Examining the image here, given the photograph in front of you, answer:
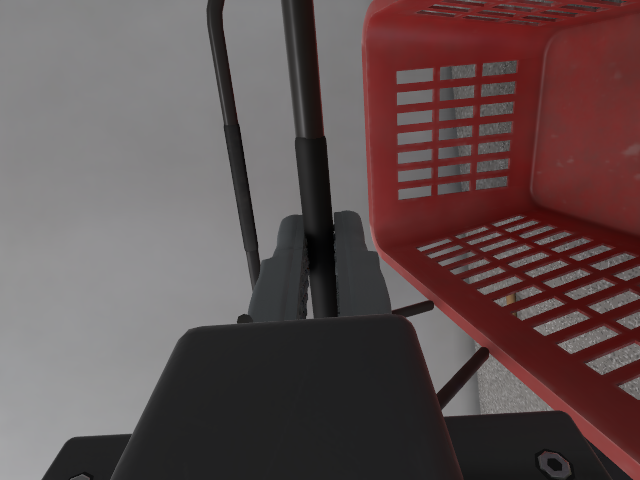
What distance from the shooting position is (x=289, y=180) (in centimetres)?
62.2

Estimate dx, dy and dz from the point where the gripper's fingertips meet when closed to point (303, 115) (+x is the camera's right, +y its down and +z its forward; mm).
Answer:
(-6, -38, -38)

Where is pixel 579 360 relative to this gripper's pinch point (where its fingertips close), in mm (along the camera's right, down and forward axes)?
(184, 90, 104)

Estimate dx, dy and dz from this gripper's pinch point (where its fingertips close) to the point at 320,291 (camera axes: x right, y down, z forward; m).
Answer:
(-0.001, 0.025, -0.015)

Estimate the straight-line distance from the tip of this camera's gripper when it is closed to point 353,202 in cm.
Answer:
49.2

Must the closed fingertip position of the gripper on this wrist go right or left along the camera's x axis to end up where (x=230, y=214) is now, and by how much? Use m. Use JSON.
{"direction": "left", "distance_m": 0.142}

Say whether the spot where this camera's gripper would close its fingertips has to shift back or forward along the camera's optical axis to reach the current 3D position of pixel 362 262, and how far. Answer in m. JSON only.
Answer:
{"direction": "back", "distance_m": 0.045}

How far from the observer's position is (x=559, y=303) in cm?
52.7

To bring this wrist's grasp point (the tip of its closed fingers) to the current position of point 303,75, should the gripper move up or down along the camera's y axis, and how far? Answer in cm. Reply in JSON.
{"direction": "up", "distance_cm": 5.0}

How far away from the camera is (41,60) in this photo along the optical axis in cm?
52.1

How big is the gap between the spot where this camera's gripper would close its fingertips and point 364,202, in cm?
49.9

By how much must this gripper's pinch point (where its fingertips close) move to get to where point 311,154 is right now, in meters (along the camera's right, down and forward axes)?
(-0.004, -0.026, -0.034)

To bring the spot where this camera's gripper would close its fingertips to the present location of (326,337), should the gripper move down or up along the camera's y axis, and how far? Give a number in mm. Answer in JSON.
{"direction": "down", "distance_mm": 16}

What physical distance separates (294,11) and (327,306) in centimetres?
10.6

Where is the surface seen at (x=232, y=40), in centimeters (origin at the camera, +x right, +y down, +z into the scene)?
(-13.2, -30.0, 57.6)

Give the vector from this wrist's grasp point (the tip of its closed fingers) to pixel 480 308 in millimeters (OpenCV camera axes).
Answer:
(146, 67, 181)

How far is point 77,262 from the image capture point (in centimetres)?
56.1

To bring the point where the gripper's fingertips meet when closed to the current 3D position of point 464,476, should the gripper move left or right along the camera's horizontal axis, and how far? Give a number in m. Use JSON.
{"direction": "right", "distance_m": 0.019}
